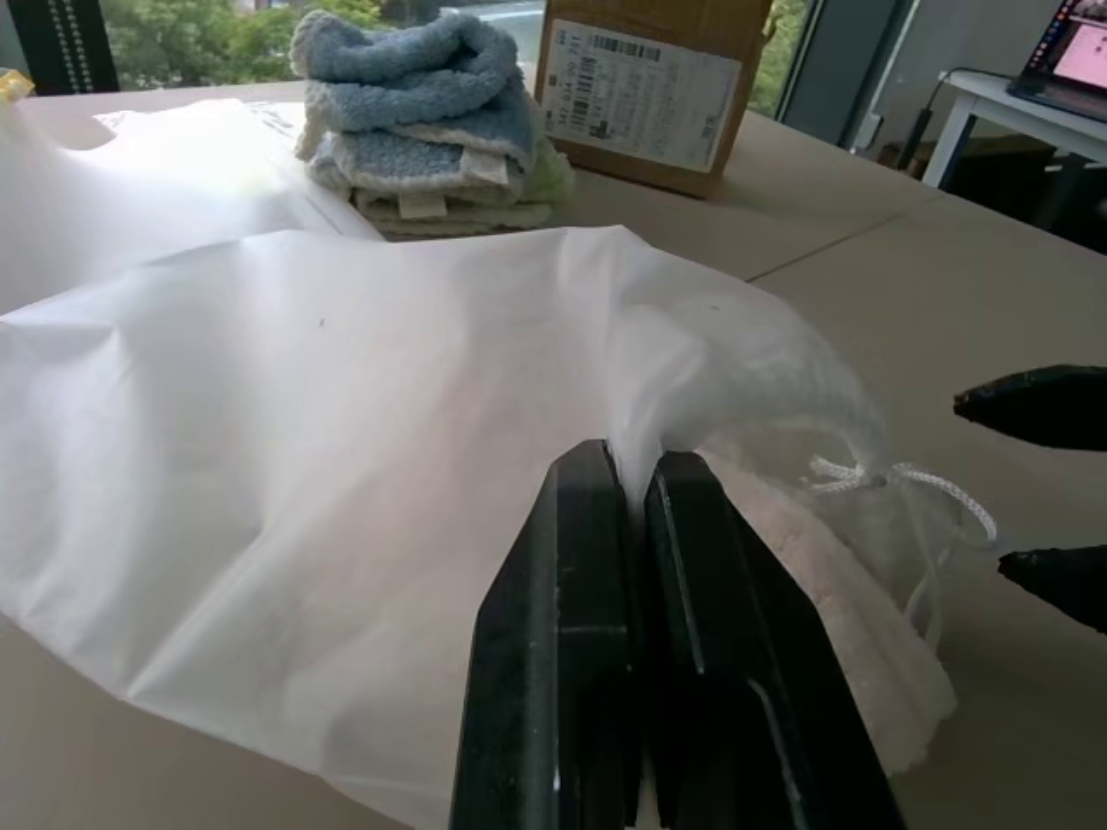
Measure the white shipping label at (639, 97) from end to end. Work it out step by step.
Actual size ≈ 12.2 cm
Endpoints: (547, 76), (727, 118)
Size in pixels = sqrt((727 - 547)^2 + (118 - 76)^2) = 185 px
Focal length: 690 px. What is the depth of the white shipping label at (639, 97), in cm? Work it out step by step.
Distance = focal length * actual size / size in pixels = 690 * 12.2 / 185 = 45.5 cm
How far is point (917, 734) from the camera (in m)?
0.151
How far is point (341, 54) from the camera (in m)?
0.339
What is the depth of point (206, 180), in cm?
34.9
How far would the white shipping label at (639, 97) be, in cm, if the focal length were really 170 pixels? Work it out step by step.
Distance = focal length * actual size / size in pixels = 170 * 12.2 / 185 = 11.2 cm
